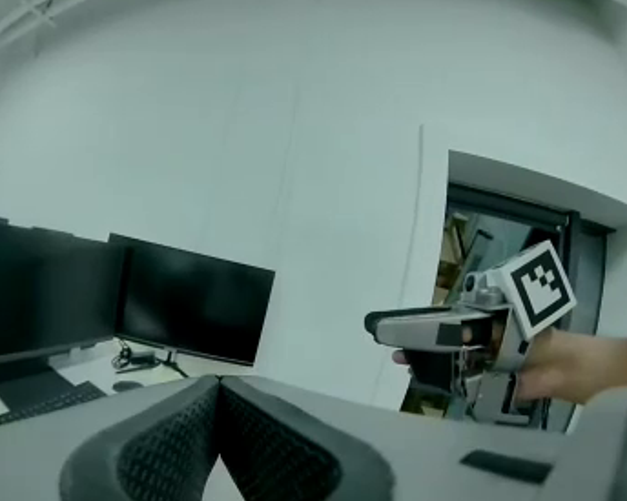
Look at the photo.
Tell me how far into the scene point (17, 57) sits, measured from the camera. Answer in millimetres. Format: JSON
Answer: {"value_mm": 1345}
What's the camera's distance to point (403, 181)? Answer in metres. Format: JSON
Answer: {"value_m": 1.038}
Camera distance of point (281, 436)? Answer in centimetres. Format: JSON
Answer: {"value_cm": 6.9}
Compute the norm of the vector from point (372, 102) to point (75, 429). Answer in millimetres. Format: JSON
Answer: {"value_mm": 1254}
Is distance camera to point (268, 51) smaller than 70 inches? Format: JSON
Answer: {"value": true}
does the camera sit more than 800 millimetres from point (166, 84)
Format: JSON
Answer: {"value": true}
